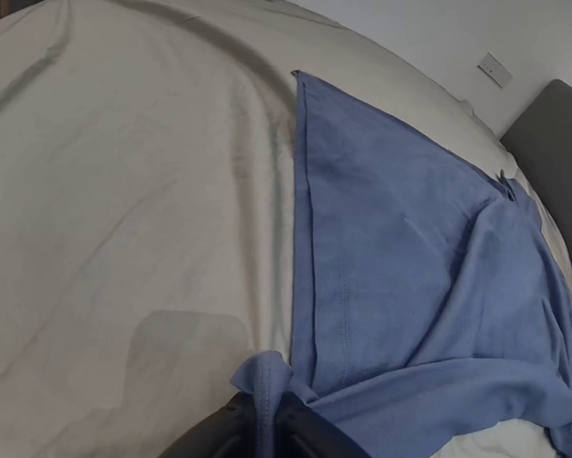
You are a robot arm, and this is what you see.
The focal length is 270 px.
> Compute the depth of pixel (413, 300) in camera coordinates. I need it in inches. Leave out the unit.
7.0
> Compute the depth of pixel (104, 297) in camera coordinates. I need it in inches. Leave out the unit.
4.3
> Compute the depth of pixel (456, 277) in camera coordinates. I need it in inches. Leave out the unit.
8.1
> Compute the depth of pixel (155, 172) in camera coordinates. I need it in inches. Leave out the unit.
6.2
